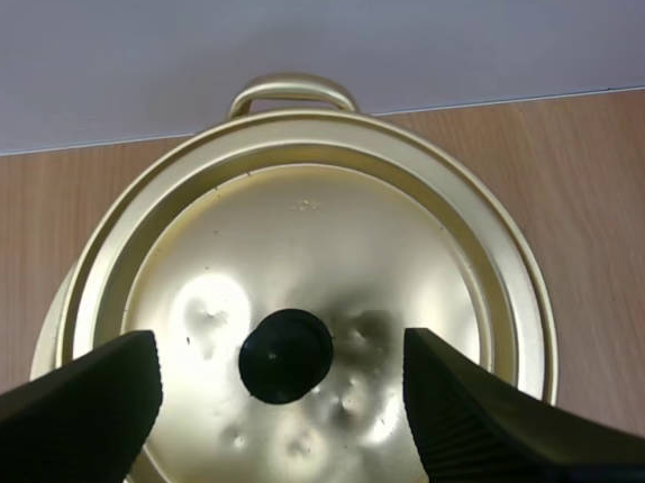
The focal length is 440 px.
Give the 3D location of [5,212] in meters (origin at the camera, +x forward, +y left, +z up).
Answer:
(0.238, 0.173, 0.016)

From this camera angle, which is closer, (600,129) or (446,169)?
(446,169)

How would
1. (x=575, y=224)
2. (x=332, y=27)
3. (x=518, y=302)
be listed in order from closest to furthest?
(x=518, y=302) → (x=332, y=27) → (x=575, y=224)

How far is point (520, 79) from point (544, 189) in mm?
62

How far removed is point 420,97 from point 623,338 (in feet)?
0.55

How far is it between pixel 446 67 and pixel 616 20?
0.244 feet

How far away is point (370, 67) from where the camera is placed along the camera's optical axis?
0.20 metres

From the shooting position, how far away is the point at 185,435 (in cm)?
14.5

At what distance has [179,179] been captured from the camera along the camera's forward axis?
151 millimetres

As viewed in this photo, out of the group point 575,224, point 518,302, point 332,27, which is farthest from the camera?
point 575,224

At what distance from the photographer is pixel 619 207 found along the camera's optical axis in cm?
24.0

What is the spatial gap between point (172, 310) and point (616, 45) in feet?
0.78

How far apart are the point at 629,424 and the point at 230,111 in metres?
0.24

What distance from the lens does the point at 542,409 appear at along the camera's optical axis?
0.07 metres

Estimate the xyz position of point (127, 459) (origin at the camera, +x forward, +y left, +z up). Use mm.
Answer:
(98, 44, -49)

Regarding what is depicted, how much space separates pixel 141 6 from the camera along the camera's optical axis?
0.15 m

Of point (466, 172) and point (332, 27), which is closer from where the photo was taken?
point (466, 172)

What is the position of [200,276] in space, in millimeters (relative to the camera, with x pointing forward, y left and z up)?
(152, 42, -12)

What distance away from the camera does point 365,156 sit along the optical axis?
0.15 metres

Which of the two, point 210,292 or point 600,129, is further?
point 600,129

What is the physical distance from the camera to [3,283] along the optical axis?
9.12 inches

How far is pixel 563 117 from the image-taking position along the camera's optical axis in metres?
0.25

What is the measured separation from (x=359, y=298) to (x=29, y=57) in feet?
0.52
